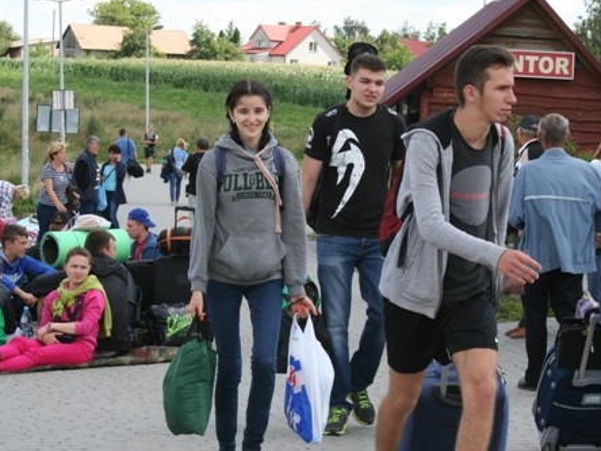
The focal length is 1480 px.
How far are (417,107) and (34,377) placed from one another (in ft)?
52.3

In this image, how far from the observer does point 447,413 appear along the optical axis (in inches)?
248

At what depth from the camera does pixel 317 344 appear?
6811 mm

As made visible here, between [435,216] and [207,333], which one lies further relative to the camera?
[207,333]

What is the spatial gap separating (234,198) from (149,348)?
4.79m

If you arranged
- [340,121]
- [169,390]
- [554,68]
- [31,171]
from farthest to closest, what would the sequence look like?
[31,171]
[554,68]
[340,121]
[169,390]

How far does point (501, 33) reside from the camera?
2620 cm

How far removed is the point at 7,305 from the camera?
1128 cm

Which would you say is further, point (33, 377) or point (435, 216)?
point (33, 377)

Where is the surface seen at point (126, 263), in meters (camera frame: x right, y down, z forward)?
(-1.47, 0.32, 12.52)

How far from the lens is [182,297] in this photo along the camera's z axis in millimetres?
12050

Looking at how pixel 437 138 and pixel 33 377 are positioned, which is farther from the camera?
pixel 33 377

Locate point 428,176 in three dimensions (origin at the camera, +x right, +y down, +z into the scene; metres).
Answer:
(0.50, -0.19, 5.73)

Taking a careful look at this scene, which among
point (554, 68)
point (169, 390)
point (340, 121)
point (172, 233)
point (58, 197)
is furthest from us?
point (554, 68)

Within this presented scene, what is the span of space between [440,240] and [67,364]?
5846 mm

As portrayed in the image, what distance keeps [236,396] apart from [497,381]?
49.9 inches

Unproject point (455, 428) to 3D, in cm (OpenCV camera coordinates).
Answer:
(66, 87, 629)

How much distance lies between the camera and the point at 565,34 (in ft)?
86.6

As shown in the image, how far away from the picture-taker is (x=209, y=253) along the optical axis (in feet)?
21.9

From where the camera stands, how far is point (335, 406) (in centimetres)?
806

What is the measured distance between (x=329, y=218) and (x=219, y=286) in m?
1.50

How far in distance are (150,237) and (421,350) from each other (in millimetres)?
7744

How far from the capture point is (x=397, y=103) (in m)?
25.7
